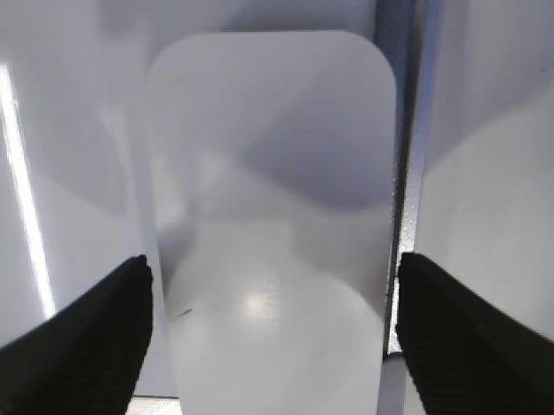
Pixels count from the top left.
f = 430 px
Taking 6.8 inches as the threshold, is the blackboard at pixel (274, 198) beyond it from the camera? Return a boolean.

False

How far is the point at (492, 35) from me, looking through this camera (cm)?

Roughly 13.1 centimetres

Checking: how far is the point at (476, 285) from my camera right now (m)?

Roughly 0.163 metres

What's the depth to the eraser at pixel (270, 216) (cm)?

Roughly 11.9 centimetres

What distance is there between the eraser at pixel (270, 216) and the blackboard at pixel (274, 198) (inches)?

Roughly 0.2 inches

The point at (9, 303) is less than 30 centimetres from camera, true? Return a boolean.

True

